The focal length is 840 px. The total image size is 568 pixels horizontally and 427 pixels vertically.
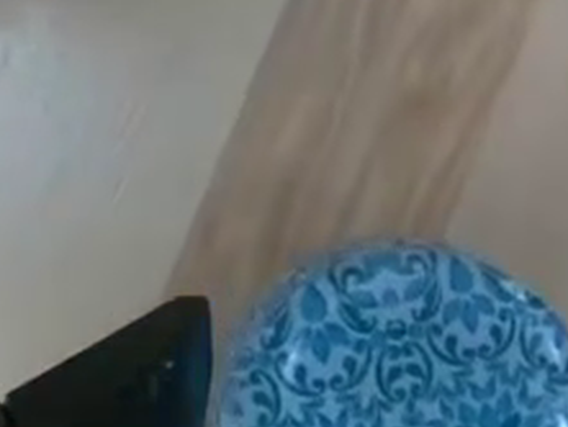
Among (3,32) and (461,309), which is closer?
(461,309)

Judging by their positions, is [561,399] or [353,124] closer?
[561,399]

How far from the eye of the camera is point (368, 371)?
13.1cm

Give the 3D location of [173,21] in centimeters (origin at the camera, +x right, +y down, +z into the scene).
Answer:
(-2.1, -3.8, 16.7)

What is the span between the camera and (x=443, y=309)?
132mm

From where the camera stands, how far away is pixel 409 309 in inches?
5.20

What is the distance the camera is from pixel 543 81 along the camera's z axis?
173mm

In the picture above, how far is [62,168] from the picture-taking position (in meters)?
0.166

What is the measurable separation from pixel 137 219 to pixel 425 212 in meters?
0.058

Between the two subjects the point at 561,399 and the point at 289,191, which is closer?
the point at 561,399

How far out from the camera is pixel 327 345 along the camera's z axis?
13.2 centimetres

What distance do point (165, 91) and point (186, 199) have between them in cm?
2.2

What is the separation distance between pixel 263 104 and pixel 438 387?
0.068 meters

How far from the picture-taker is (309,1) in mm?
169

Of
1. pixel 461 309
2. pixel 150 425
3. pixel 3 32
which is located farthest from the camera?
pixel 3 32

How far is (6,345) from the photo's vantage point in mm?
167

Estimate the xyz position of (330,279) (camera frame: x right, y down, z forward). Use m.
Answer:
(0.008, 0.011, 0.135)

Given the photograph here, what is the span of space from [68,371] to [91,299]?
8.5cm

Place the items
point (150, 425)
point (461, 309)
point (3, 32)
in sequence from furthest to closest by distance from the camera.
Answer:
point (3, 32)
point (461, 309)
point (150, 425)

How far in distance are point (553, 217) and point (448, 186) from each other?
2.4 centimetres

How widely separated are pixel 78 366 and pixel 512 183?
0.114 meters

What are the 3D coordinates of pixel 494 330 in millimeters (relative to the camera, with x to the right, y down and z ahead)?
(34, 19, 132)

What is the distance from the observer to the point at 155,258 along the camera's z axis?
0.168m
